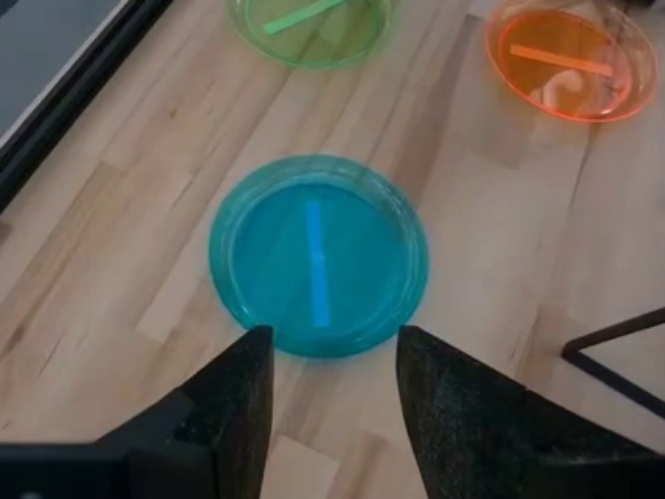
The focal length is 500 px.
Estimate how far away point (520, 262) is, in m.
0.381
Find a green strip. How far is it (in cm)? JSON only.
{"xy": [272, 28], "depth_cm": 45.3}
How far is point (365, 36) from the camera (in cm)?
45.8
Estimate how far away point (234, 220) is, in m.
0.371
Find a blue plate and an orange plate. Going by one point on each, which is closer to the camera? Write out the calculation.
Blue plate: at (316, 248), depth ≈ 37.3 cm
Orange plate: at (568, 47), depth ≈ 47.0 cm
Compare the depths: 37.3 < 47.0
Closer: blue plate
